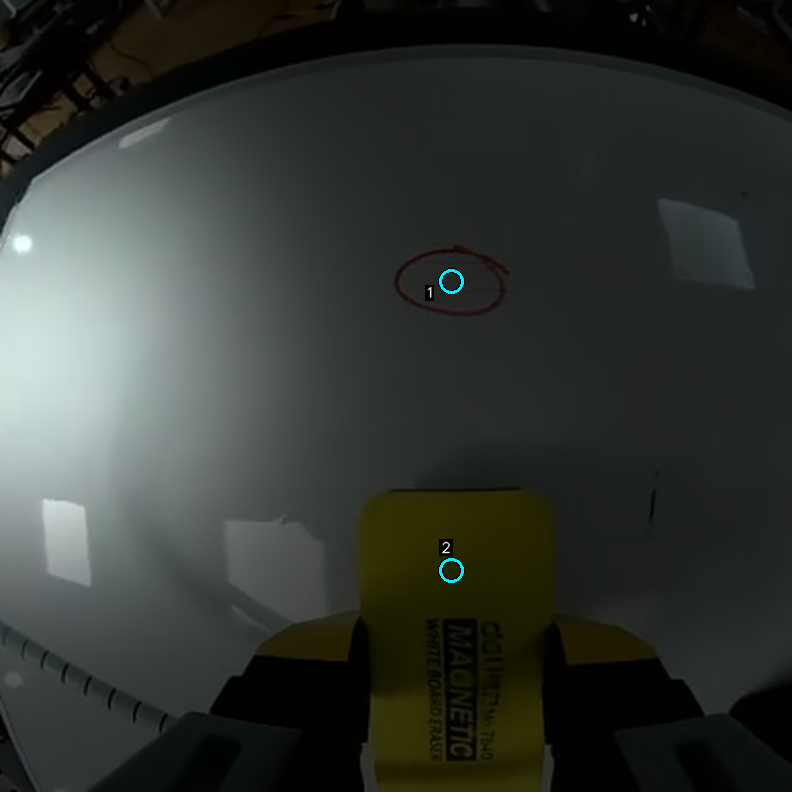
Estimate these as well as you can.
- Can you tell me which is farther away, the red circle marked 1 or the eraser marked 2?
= red circle
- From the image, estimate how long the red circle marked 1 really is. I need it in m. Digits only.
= 0.042
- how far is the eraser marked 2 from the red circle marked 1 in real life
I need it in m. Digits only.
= 0.103
